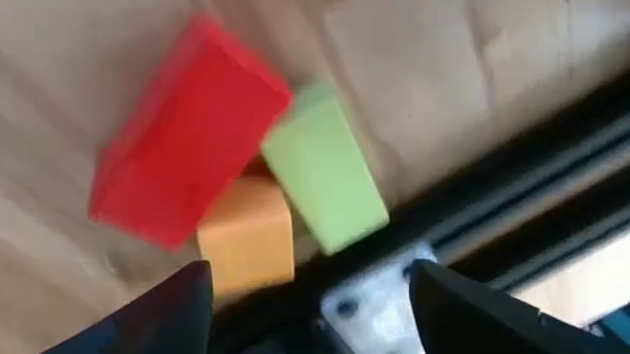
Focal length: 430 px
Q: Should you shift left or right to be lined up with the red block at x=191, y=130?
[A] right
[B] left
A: B
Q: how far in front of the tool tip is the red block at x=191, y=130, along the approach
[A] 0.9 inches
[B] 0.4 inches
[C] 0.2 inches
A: A
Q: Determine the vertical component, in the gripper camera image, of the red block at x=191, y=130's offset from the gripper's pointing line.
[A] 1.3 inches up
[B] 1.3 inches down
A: A
